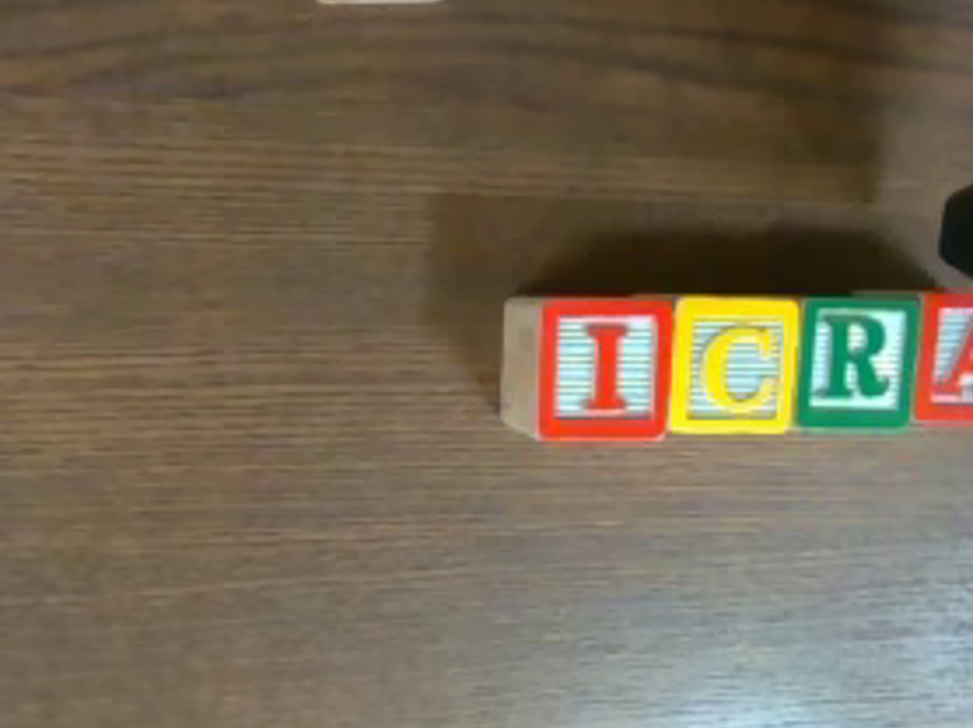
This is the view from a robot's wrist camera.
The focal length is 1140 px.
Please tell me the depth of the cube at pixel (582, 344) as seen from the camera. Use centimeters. Depth: 24.4 cm.
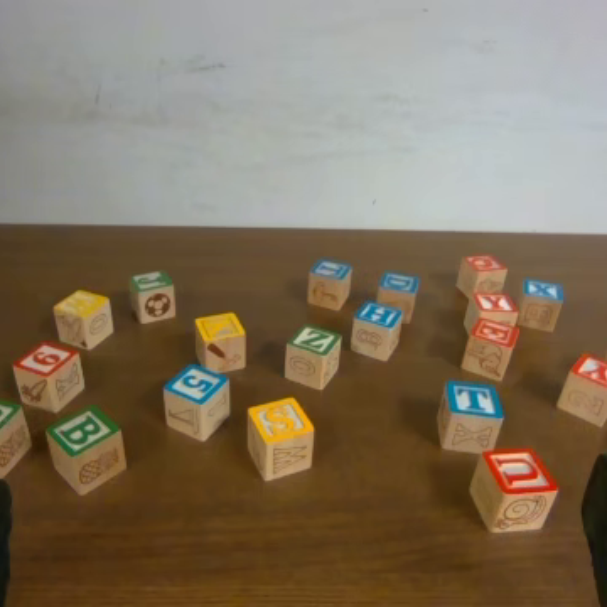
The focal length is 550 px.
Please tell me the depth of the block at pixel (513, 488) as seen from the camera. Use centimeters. Depth: 27.5 cm.
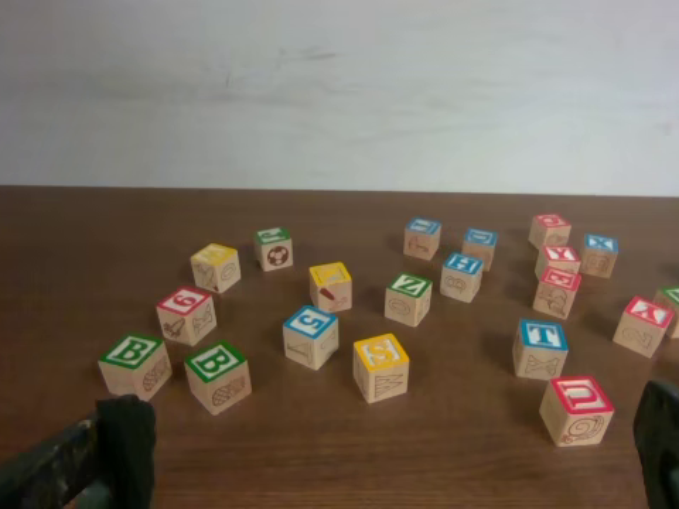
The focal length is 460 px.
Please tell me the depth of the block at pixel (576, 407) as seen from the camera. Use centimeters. Depth: 27.6 cm.
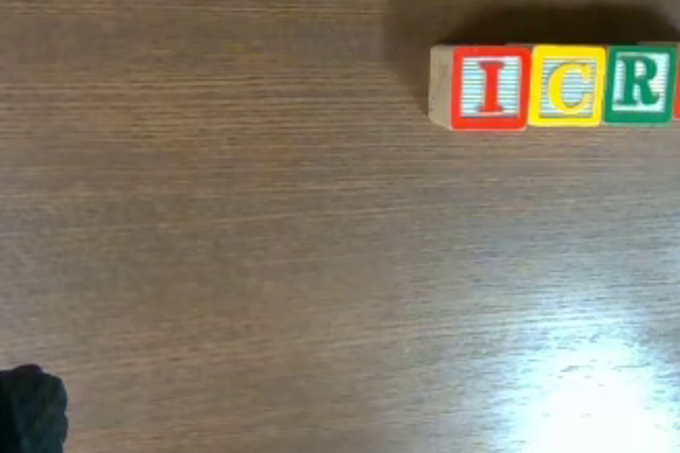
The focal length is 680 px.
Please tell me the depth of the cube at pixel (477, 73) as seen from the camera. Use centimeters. Depth: 24.4 cm.
